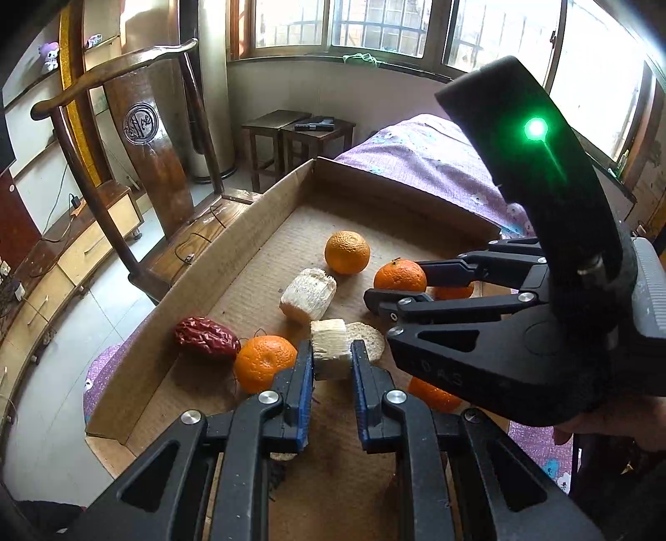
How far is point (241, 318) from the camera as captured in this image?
165mm

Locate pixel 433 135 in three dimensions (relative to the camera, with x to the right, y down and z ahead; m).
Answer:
(0.220, -0.316, 0.459)

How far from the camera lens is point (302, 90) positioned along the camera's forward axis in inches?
48.49

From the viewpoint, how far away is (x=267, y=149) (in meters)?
1.364

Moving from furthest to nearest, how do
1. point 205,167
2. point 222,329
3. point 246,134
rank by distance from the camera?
point 205,167 > point 246,134 > point 222,329

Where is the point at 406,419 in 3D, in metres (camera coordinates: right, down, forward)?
(0.022, 0.042, 0.067)

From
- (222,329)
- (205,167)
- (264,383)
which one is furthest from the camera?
(205,167)

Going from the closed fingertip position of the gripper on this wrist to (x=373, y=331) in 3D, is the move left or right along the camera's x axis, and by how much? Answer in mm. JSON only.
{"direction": "right", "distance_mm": 24}

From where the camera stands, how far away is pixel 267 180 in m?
1.522

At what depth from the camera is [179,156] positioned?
59.12 inches

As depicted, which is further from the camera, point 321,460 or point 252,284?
point 252,284

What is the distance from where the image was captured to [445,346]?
87 mm

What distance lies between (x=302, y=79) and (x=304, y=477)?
1693 mm

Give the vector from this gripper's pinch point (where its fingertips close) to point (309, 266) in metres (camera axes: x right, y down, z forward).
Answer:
(-0.018, -0.046, 0.066)

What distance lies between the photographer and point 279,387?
8.6 cm

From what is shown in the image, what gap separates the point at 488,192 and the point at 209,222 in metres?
0.635

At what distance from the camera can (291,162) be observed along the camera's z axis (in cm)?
134.9

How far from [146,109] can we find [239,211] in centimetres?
39.3

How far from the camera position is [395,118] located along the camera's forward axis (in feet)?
3.757

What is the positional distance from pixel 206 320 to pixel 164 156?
1.849 feet

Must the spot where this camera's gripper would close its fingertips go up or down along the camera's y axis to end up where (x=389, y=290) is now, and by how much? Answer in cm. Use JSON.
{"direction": "up", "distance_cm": 2.9}

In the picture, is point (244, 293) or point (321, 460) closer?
point (321, 460)

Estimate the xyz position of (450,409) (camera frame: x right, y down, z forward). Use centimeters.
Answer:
(6.6, 7.2, 11.8)

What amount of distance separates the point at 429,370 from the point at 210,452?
0.263 ft

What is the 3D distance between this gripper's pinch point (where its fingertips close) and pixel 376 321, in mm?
52

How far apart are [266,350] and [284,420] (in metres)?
0.053
